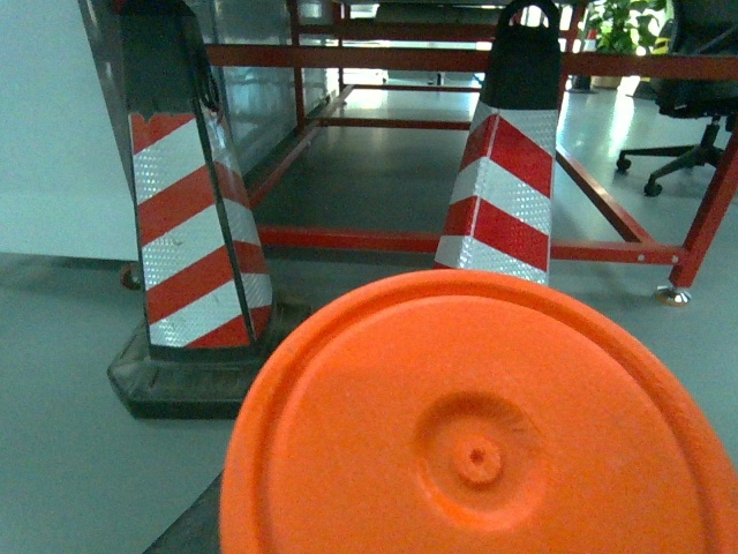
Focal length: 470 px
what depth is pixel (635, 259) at Approximately 1.139m.
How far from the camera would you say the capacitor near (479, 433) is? Approximately 0.080m.
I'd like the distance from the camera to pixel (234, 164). Approximately 0.808m.
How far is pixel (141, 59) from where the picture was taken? Approximately 0.652m.
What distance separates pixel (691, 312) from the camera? Approximately 1.158m.
